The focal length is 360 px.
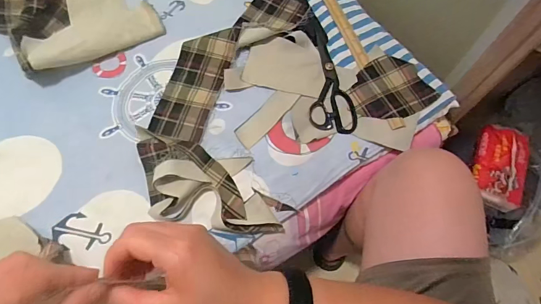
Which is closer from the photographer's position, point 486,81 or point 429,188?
point 429,188

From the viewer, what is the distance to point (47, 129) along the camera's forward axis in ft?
2.039

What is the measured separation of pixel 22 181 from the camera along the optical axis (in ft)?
1.918

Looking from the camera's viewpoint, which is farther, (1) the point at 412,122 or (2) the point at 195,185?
(1) the point at 412,122

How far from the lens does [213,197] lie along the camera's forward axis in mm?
572

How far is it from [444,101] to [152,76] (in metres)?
0.548

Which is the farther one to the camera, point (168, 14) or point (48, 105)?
point (168, 14)

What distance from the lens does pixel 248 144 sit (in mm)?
609

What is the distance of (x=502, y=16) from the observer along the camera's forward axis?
594mm

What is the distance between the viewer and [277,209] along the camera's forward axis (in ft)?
1.917

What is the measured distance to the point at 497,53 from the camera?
2.048ft

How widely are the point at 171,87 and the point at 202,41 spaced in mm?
109

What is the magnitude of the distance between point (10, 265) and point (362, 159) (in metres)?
0.503

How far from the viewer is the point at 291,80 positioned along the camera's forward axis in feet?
2.169

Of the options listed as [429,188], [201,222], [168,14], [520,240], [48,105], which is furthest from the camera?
[520,240]

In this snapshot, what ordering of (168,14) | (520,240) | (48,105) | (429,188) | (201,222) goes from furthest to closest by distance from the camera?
(520,240) → (168,14) → (48,105) → (201,222) → (429,188)

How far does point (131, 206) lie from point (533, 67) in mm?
1114

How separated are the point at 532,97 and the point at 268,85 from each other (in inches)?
34.55

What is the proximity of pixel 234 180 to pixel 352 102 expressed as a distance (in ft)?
0.850

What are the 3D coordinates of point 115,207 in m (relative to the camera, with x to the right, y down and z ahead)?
(-0.249, 0.088, 0.578)

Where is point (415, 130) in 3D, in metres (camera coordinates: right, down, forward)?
(0.268, -0.040, 0.656)

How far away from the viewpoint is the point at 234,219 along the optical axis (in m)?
0.561

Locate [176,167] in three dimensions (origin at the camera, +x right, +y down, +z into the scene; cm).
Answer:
(-15.0, 2.4, 56.9)
